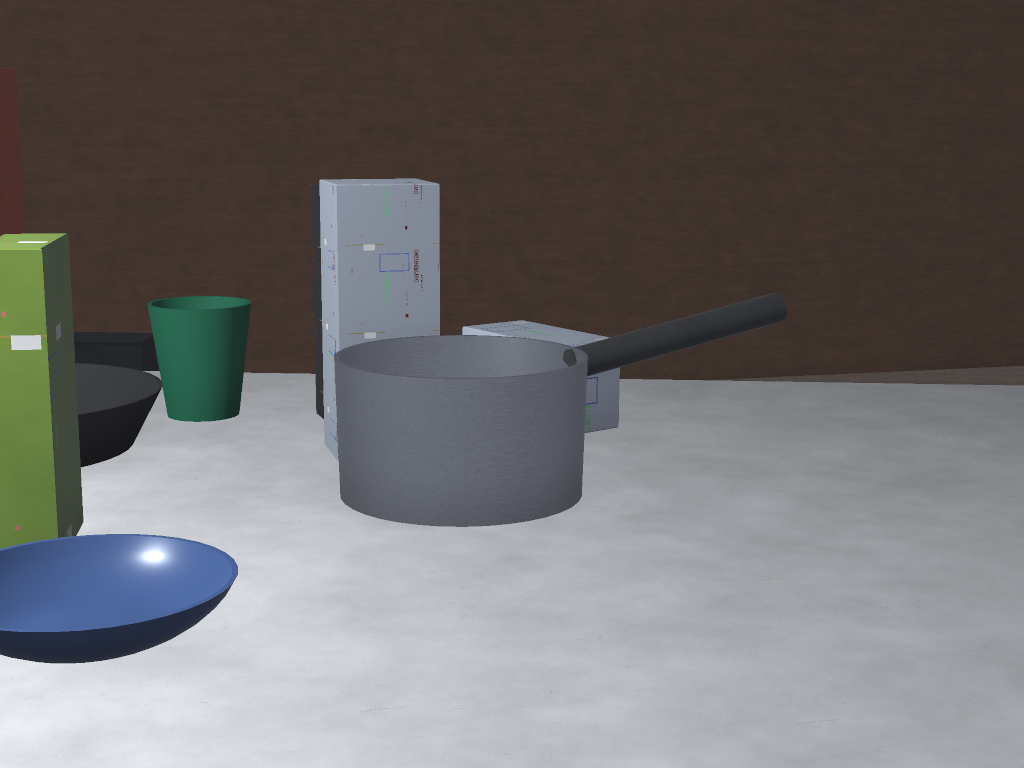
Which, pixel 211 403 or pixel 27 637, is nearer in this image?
pixel 27 637

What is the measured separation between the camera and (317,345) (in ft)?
3.971

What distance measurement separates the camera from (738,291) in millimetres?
4834

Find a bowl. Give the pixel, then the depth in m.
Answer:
(105, 594), 0.760 m

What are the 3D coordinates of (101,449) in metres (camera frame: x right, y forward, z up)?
(-0.299, 1.053, -0.048)

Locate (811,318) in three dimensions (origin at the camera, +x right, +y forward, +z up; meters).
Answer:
(1.021, 4.923, 0.223)

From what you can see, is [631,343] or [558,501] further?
[631,343]

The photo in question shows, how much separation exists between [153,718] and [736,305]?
56.4cm

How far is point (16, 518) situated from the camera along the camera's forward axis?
2.661ft

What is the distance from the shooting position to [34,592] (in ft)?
2.460

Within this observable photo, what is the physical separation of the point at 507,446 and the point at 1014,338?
460.9cm

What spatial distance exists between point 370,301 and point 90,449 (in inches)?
9.01

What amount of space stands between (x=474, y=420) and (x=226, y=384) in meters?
0.374

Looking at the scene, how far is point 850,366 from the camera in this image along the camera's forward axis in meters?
4.995

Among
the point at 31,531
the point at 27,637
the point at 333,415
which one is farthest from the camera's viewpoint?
the point at 333,415

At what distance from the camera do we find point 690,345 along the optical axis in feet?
3.377

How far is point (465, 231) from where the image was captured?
4.556m

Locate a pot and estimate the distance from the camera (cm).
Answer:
(490,422), 89.4 cm

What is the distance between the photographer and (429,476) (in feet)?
2.957
